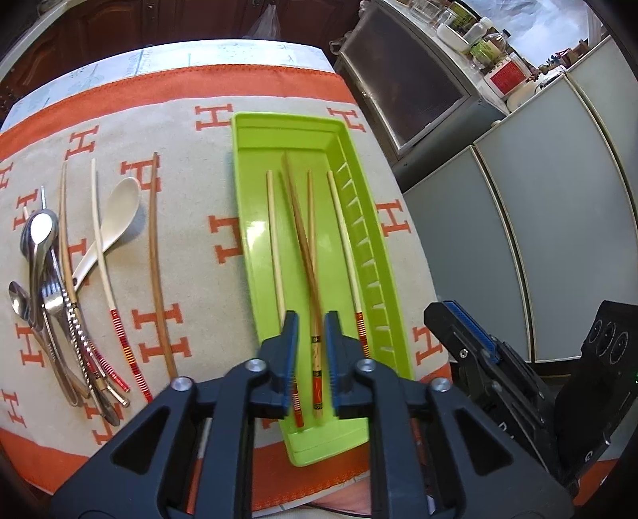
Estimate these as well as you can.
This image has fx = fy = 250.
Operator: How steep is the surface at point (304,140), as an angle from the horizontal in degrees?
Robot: approx. 75°
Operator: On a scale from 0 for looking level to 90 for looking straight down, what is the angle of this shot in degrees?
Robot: approx. 64°
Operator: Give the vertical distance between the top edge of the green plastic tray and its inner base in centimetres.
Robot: approx. 4.4 centimetres
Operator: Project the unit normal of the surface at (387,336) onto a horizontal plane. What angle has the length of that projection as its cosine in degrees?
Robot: approx. 7°
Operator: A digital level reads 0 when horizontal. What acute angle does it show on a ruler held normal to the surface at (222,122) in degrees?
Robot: approx. 90°
